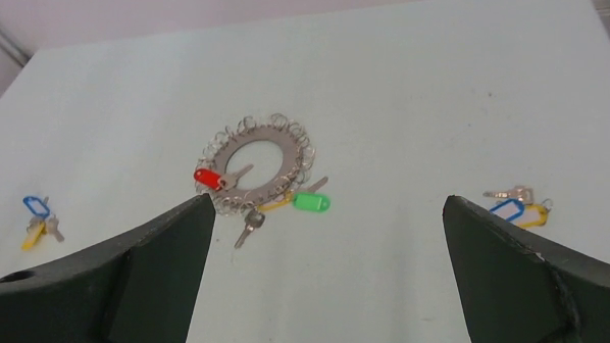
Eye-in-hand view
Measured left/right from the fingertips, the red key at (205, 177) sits 17.1 centimetres left.
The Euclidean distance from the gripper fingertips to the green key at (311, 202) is 35.8 centimetres.
